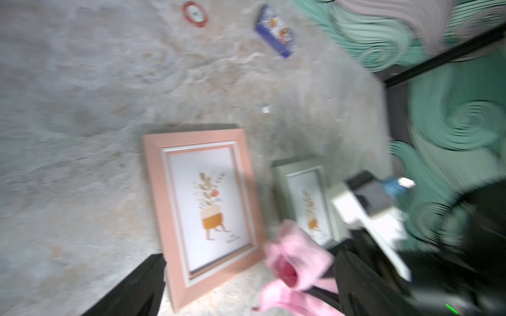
Query: For this image, determine the depth of the red poker chip at [195, 14].
A: 0.29 m
B: 0.09 m
C: 0.16 m
D: 0.05 m
Result: A
Query: Find the gripper displacement, left-right and up-down in the camera view, that aligns it with the light-pink cloth at [297, 260].
A: 0.05 m right and 0.09 m up
B: 0.05 m left and 0.09 m up
C: 0.05 m right and 0.09 m down
D: 0.05 m left and 0.09 m down
Result: C
Query: Would moving the gripper 0.044 m in its pointing direction leave it still before the light-pink cloth at [297, 260]?
A: Yes
B: No
Result: A
